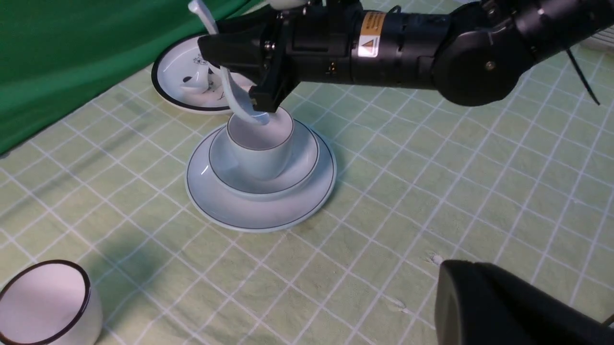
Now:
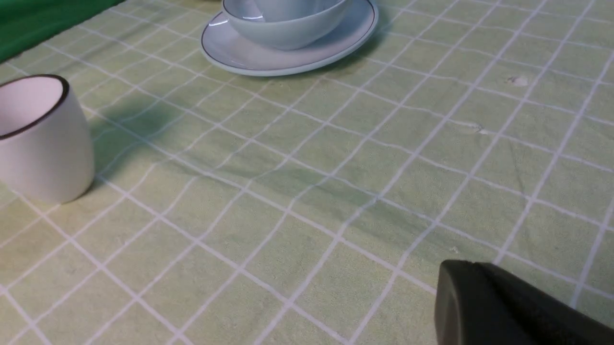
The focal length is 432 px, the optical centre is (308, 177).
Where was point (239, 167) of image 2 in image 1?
[221, 329]
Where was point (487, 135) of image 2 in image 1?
[408, 315]
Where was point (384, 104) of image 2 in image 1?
[336, 269]
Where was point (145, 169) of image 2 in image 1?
[143, 323]
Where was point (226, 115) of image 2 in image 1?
[208, 264]
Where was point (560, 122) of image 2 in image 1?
hidden
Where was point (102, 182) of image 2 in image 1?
[109, 333]
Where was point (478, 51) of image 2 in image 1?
[410, 218]
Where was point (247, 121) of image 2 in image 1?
[226, 275]
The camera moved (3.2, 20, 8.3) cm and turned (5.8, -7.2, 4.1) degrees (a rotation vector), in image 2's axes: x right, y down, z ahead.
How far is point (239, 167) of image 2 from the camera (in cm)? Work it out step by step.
In image 1: (221, 329)
Lens distortion: small
Corrected for the turn = (221, 329) rotated by (-5.8, 7.2, -4.1) degrees = (287, 381)
Shift in y = 381 - 167 = 214 px
Pixels from centre = 381 - 177 = 204 px
Depth = (focal length · move down - pixels from centre · move ahead) / shift = (432 · 20 - 204 · 8.3) / 214 = (8640 - 1693.2) / 214 = 6946.8 / 214 = 32.5 cm
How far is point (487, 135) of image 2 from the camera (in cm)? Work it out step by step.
In image 1: (408, 315)
Lens distortion: small
Corrected for the turn = (408, 315) rotated by (-5.8, 7.2, -4.1) degrees = (485, 362)
Shift in y = 362 - 135 = 227 px
Pixels from centre = 362 - 177 = 185 px
Depth = (focal length · move down - pixels from centre · move ahead) / shift = (432 · 20 - 185 · 8.3) / 227 = (8640 - 1535.5) / 227 = 7104.5 / 227 = 31.3 cm
